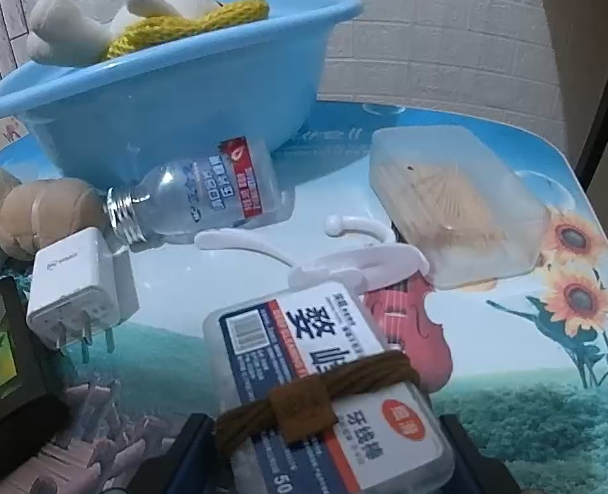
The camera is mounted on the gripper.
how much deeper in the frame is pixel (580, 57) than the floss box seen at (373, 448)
approx. 46.8 centimetres
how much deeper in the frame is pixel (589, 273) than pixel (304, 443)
approx. 7.6 centimetres
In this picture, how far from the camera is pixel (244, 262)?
approx. 17.9 centimetres
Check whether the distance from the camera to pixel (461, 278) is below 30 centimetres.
yes
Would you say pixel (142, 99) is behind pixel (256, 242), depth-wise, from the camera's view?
no
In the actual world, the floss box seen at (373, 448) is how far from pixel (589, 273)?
approx. 15.4 centimetres
